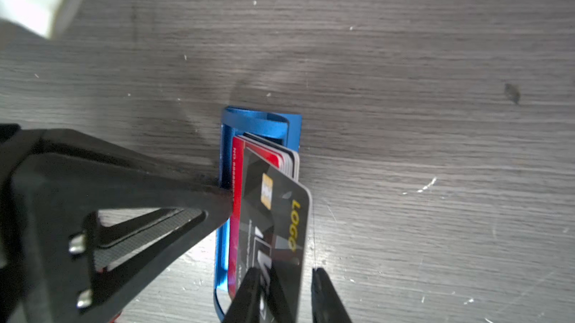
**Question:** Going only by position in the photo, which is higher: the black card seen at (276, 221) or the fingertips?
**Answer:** In the photo, the black card seen at (276, 221) appears higher than the fingertips.

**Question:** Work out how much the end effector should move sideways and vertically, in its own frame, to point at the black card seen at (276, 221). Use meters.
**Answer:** Shift 0.007 m to the left and 0.021 m up.

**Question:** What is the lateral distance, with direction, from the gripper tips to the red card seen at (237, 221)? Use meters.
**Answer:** About 0.030 m to the left.

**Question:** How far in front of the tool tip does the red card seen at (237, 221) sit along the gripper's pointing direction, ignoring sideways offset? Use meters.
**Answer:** 0.030 m from the fingertips.

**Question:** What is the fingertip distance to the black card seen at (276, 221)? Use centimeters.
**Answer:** Roughly 2.3 cm.

